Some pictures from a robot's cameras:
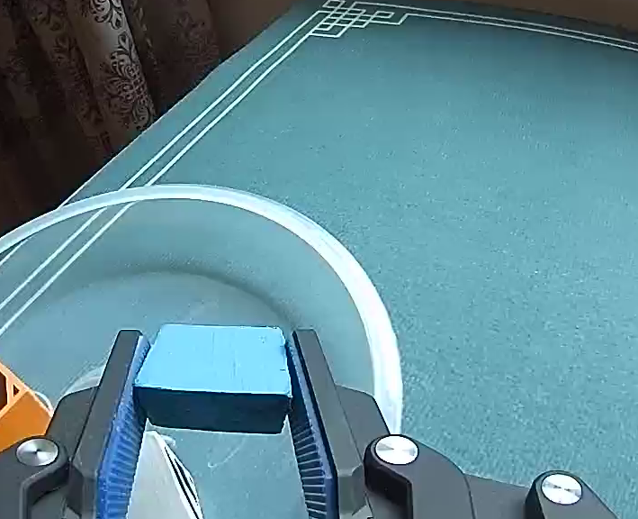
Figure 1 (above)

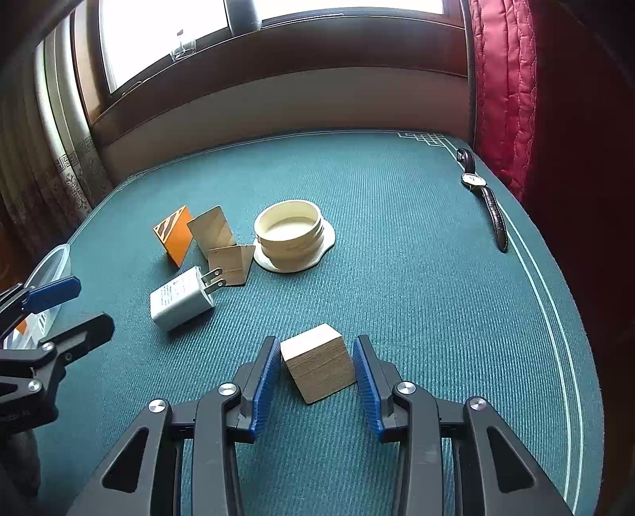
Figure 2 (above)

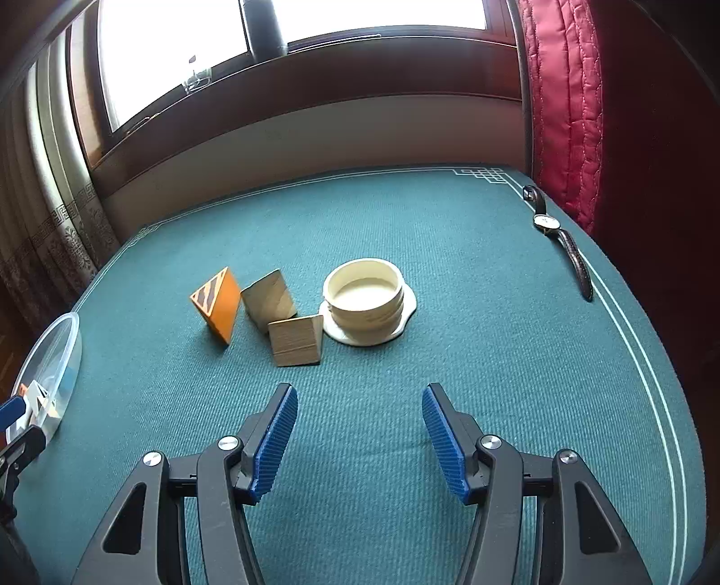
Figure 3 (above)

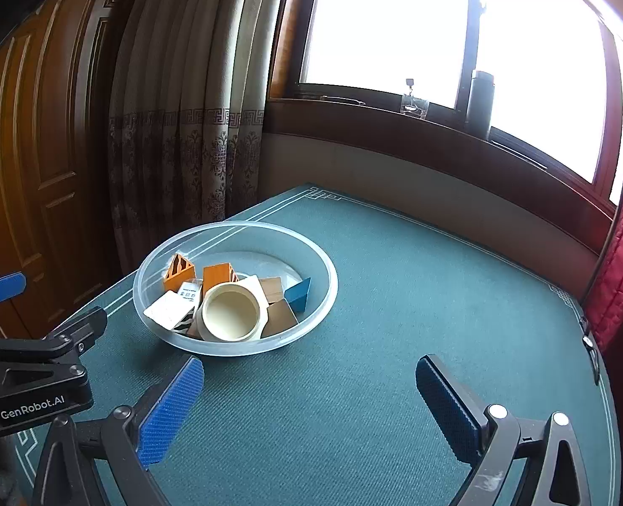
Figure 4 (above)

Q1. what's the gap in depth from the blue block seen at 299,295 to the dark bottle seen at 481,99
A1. 7.1in

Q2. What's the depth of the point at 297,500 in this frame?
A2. 4.5in

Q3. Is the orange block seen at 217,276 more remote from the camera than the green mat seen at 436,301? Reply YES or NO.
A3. NO

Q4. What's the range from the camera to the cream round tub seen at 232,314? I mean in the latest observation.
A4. 8.4in

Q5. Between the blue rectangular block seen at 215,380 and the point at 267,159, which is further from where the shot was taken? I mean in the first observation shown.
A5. the point at 267,159

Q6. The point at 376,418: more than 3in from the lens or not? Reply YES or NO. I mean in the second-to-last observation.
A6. YES

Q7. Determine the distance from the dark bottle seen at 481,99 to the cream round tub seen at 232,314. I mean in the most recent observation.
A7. 27.1in

